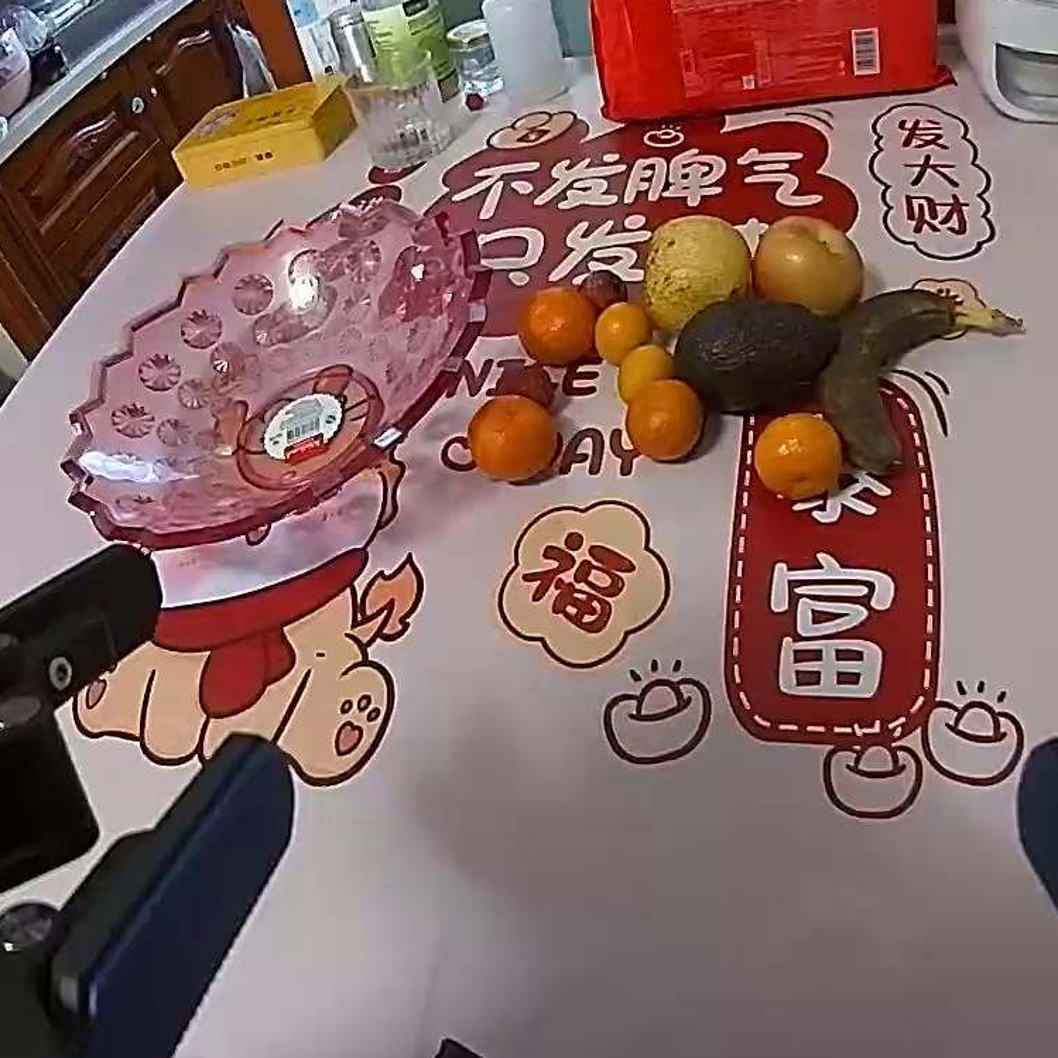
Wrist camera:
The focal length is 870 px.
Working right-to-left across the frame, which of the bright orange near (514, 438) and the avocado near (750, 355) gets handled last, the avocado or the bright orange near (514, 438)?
The bright orange
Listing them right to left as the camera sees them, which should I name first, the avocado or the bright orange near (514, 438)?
The avocado
